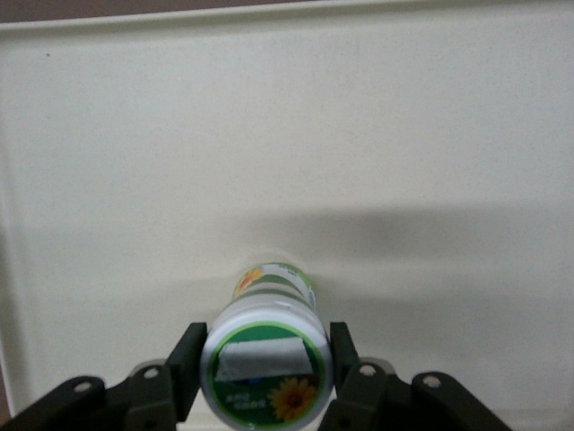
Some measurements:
What's the range from the camera to the point at (43, 361) (centimetres)? Digits only. -> 23.5
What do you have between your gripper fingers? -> I have a small white bottle with a green label and a flower picture on its lid.
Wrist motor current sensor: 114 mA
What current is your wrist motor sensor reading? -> The wrist motor current sensor reads 114 mA.
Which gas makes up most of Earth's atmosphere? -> Nitrogen
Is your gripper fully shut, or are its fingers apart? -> Fingers apart, around an object
Is the point at (324, 70) at less than 8.3 cm from the camera? (Y/N) -> N.
the depth at the cream-beige tray near (360, 134) (centimetres)? Digits only. -> 20.3
Is it more than 6 cm from the camera to the green gum near (266, 355)? (Y/N) -> Y.
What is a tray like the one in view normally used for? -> A tray is normally used for holding or carrying things.
